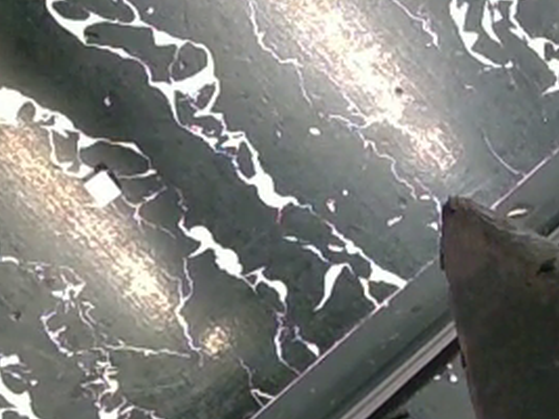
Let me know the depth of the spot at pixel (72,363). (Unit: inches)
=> 13.6 inches
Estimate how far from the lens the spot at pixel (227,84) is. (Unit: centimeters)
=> 32.5 centimeters
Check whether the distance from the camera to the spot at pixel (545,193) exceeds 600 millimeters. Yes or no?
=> no
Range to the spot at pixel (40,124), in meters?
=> 0.312 meters
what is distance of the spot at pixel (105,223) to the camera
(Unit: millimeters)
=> 330 millimeters
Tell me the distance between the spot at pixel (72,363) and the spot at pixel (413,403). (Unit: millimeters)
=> 155 millimeters
